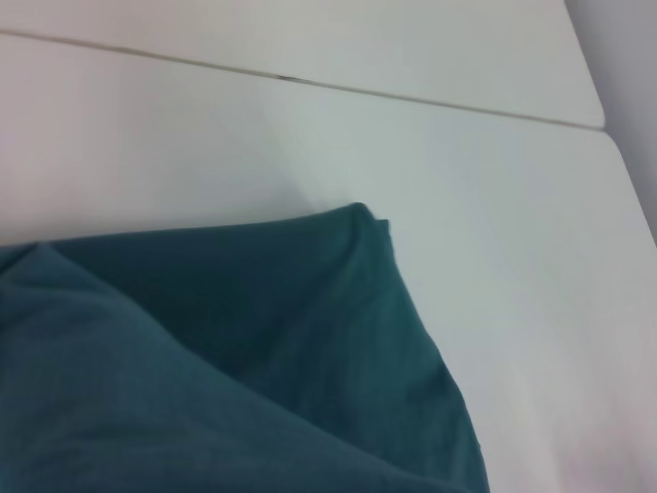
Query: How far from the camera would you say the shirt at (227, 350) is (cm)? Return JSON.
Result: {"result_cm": 31.4}
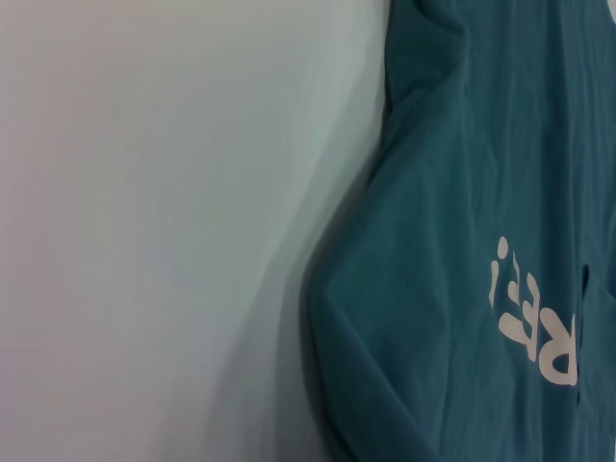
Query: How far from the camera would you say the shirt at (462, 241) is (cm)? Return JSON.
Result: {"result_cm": 27.9}
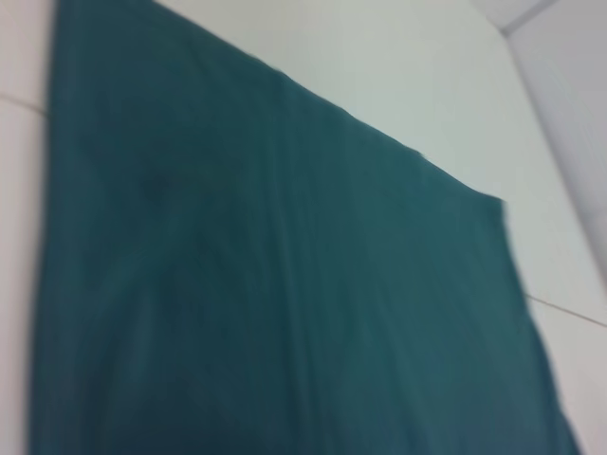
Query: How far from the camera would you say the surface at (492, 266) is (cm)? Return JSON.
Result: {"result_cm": 60.3}
